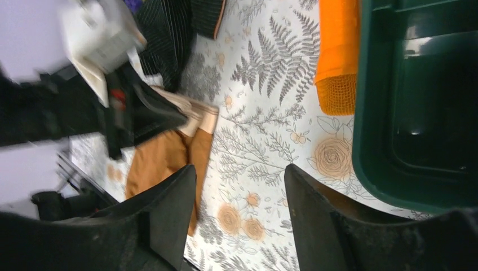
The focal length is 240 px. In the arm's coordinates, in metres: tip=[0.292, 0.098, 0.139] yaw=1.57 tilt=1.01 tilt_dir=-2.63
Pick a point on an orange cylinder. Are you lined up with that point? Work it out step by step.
Orange cylinder: pixel (337, 66)
Spot straight below the gripper: (320, 151)
Gap right in the picture ≈ 0.032 m
Gap up in the picture ≈ 0.074 m
Picture right, in the arm's axes = (cos(yaw), sin(yaw)) = (cos(1.57), sin(1.57)) = (0.001, 1.000)
Picture up, in the arm's axes = (-sin(yaw), cos(yaw)) = (-1.000, 0.001)
Move = gap right × picture right + gap up × picture up = 0.032 × (0.001, 1.000) + 0.074 × (-1.000, 0.001) = (-0.074, 0.032) m
Goal = tip + move = (0.292, 0.098) + (-0.074, 0.032) = (0.218, 0.130) m
Length of the move = √((-0.074)² + 0.032²) = 0.081 m
Lined up (within 0.02 m)? 0.081 ≥ 0.02, so no
